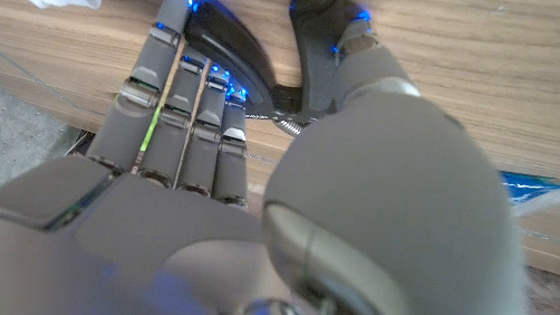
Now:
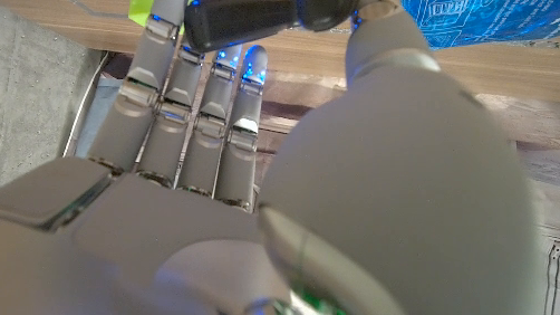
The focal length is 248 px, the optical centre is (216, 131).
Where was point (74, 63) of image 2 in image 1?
[50, 137]
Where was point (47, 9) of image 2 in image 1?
[34, 93]
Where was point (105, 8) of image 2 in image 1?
[88, 106]
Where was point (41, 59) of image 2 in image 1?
[16, 131]
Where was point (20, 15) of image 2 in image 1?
[8, 91]
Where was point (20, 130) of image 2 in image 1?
out of view
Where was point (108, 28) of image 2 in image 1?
[90, 118]
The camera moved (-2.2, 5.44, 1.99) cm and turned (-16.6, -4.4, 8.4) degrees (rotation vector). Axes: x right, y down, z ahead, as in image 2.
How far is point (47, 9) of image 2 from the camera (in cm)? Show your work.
Same point in image 1: (34, 93)
Lens distortion: small, but non-square pixels can throw off triangulation
Depth: about 48.4 cm
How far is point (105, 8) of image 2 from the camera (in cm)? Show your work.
Same point in image 1: (88, 106)
Lens distortion: small, but non-square pixels can throw off triangulation
Depth: about 42.8 cm
